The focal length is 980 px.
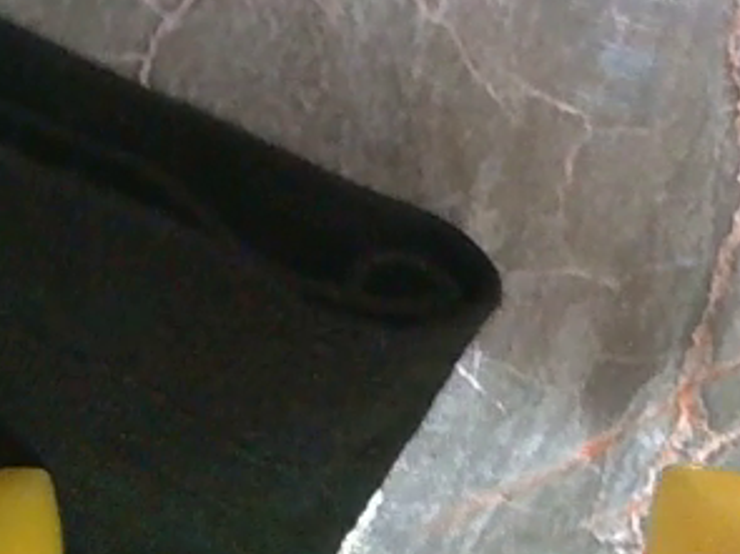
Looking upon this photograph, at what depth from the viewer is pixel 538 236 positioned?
92 mm

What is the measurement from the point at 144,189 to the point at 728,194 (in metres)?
0.054

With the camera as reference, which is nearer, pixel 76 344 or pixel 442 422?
pixel 76 344

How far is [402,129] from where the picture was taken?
0.083 m

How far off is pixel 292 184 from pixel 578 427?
43 mm

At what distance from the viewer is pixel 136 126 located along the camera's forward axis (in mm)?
78

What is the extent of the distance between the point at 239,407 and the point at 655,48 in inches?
1.87

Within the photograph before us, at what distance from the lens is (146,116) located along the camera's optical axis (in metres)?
0.078

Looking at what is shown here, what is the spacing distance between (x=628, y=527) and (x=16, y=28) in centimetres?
8.4

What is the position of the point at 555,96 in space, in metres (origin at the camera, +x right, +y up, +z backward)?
(0.016, 0.016, -0.084)

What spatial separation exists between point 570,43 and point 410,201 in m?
0.020

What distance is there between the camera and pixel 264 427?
8.8cm

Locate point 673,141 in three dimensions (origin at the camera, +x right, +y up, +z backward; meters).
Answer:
(0.027, 0.012, -0.088)

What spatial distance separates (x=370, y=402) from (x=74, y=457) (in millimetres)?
26

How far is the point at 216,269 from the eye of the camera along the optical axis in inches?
3.15

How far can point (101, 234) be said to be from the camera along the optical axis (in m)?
0.077

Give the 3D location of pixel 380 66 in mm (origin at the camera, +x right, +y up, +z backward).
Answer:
(1, 17, -80)

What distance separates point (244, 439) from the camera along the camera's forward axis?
0.291 feet

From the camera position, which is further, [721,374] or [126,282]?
[721,374]

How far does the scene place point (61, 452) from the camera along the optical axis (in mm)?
87
